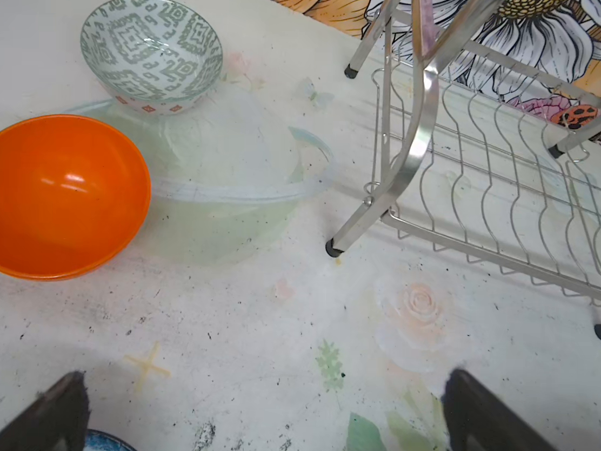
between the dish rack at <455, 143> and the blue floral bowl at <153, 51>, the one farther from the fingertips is the dish rack.
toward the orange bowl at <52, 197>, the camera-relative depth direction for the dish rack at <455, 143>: closer
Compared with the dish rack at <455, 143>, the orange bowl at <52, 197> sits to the left in the photo.
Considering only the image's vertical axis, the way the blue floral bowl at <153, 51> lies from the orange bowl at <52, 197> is up.
